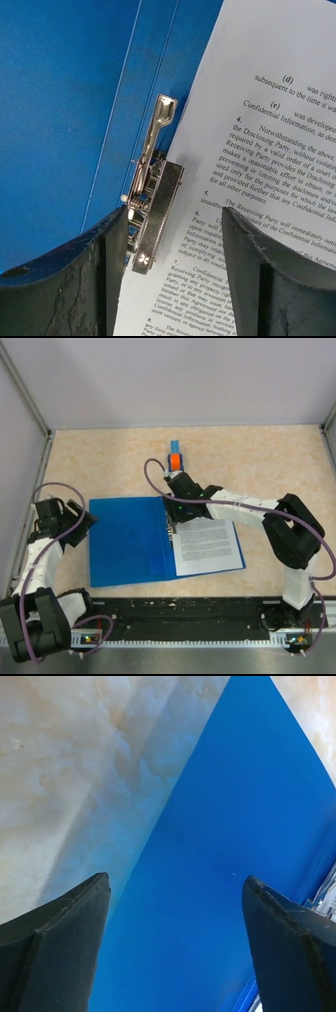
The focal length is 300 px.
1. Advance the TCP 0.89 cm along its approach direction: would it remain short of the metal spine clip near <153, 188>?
Yes
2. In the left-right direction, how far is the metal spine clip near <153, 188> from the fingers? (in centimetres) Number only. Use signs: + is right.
-1.2
